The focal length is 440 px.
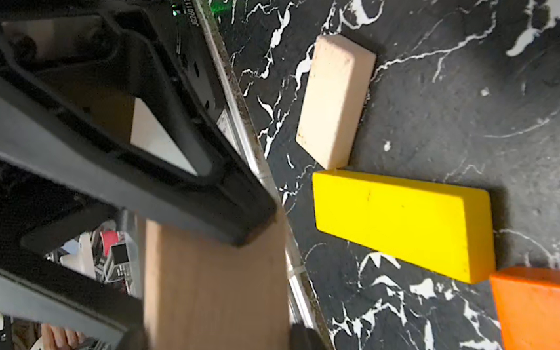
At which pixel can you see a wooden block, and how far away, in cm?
[214,281], 9.2 cm

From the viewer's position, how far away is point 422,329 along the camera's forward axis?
0.721ft

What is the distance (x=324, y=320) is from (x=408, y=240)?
4.24 inches

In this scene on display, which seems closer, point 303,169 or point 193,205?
point 193,205

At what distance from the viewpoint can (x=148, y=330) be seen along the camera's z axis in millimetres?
89

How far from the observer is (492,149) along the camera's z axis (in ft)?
0.57

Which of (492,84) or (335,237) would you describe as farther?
(335,237)

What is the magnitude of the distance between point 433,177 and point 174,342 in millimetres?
141

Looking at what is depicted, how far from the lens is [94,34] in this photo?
12.3cm

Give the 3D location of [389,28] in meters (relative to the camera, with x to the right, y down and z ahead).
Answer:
(0.049, -0.063, 0.202)

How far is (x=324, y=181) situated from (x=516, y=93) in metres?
0.10

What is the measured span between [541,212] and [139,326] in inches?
5.36

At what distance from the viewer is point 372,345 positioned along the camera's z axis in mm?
252

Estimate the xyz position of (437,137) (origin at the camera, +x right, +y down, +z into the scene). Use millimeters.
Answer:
(64, -16, 192)

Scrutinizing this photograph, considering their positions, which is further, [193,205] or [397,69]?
[397,69]

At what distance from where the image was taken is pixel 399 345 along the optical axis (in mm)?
234

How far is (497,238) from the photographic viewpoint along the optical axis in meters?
0.18

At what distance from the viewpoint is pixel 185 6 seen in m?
0.38
